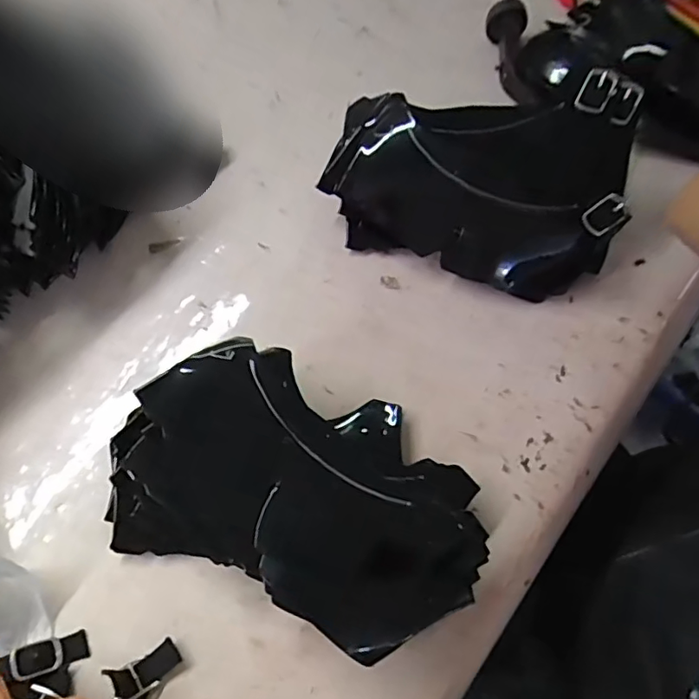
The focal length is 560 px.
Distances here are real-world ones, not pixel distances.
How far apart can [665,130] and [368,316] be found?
0.936 ft

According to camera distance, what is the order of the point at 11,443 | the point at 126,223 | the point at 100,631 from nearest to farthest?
the point at 100,631, the point at 11,443, the point at 126,223

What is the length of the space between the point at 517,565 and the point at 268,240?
0.961 ft

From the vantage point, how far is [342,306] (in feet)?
1.349

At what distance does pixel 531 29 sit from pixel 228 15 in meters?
0.289

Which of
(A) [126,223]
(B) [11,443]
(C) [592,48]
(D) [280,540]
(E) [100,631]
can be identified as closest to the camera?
(D) [280,540]

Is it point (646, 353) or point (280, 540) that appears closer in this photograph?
point (280, 540)

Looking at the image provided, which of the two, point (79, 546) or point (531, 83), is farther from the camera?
point (531, 83)

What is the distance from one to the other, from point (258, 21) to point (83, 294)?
33.5cm

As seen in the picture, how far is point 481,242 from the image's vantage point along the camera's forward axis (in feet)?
1.419

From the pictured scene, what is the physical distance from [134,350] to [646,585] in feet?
1.258

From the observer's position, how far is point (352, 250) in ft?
1.401

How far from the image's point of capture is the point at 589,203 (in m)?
0.373

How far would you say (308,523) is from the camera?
0.944 feet

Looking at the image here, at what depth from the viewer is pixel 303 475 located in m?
0.298

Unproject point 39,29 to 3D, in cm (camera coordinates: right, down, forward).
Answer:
(-32.0, -32.7, 59.1)

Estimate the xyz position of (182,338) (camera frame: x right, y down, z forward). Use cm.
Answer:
(-12.2, -0.7, 40.2)

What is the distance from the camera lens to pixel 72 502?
348 millimetres

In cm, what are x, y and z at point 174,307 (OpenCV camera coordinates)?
(-13.0, -3.0, 41.3)

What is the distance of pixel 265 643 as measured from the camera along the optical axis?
308 millimetres

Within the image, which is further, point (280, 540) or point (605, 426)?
point (605, 426)

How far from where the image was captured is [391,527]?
0.944 ft

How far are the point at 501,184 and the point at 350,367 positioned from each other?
6.18 inches
